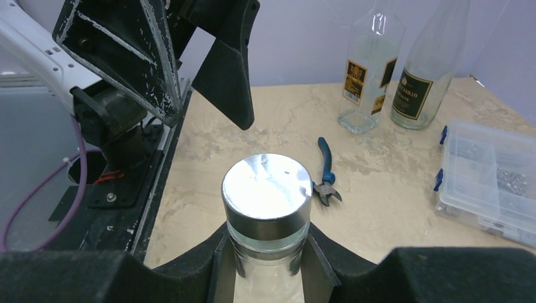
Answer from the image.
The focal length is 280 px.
> Is the box seen at 485,189 nearer the camera than the silver cap seen at 267,184, or is it the reverse?
the silver cap
> Estimate the real-world distance between the silver cap seen at 267,184 and the box seen at 485,189. (Unit: mm)
approximately 404 millimetres
> The silver cap seen at 267,184 — how wide is it in reality in mm?
approximately 30 millimetres
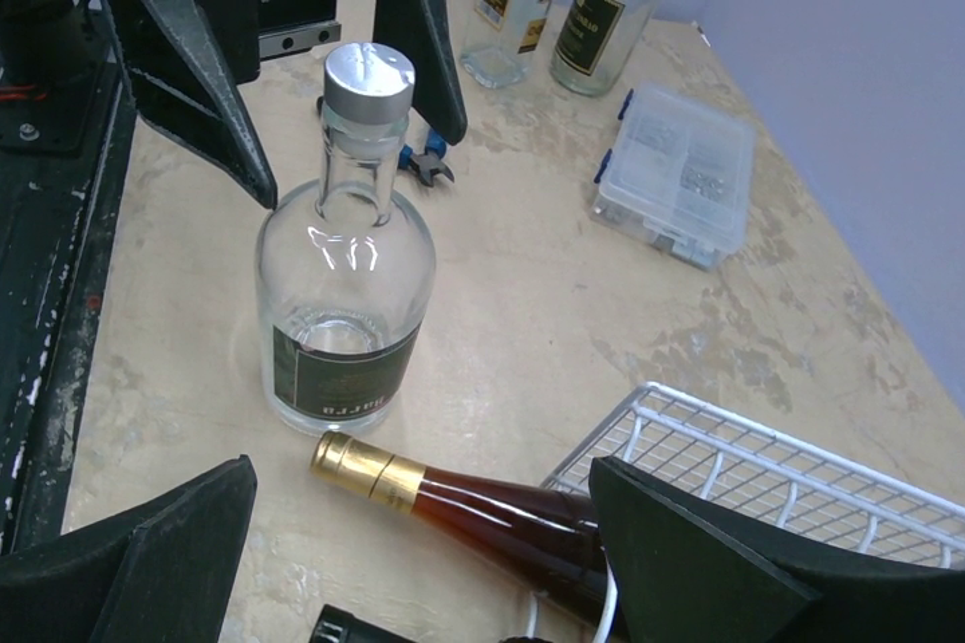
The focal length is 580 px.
> Is the box seen at 670,200 nearer the camera than the amber bottle seen at 528,525, or is it the reverse?
the amber bottle
> Estimate the real-world distance between the amber bottle seen at 528,525 and the silver cap seen at 367,93. (Unit: mm)
approximately 230 millimetres
